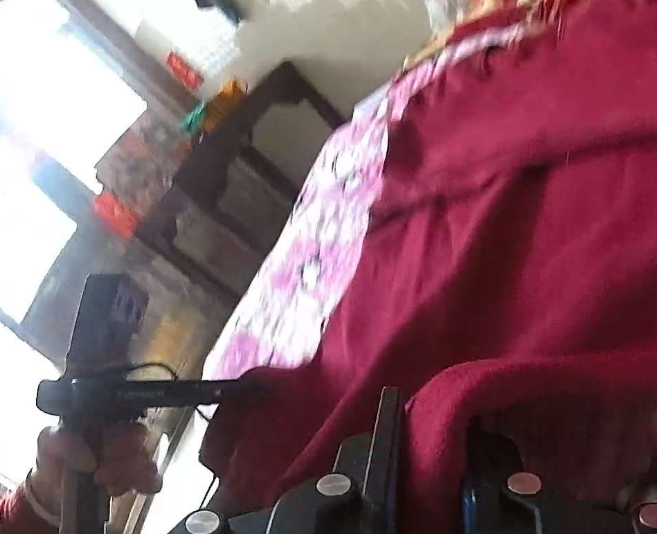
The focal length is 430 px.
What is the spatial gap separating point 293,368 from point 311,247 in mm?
219

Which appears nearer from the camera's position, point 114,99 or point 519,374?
point 519,374

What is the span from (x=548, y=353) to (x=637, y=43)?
252 mm

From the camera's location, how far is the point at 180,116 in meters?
2.47

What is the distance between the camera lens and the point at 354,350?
33.9 centimetres

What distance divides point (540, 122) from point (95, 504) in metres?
0.45

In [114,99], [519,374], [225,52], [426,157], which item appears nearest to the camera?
[519,374]

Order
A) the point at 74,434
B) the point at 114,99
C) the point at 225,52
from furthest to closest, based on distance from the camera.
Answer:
the point at 114,99
the point at 225,52
the point at 74,434

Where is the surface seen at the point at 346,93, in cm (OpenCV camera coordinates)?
(5.8, -82.2, 191.9)

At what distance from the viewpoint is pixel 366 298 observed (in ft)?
1.22

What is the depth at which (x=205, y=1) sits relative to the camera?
1.73m

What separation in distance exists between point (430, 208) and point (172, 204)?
5.225ft

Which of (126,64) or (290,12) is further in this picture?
(126,64)

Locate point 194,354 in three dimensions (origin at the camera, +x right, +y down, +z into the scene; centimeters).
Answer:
(-82.6, 50.6, 246.0)

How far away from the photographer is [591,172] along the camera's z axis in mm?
241

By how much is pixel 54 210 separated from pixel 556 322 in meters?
2.55

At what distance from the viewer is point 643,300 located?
0.505ft

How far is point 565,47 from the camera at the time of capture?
0.30 metres

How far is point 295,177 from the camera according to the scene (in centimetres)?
265.6

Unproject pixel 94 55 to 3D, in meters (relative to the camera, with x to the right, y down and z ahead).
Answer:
(-1.583, -1.348, 2.222)

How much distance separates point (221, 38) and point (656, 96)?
224.9cm

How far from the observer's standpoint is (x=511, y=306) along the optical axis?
233 millimetres

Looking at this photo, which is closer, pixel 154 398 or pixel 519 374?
pixel 519 374
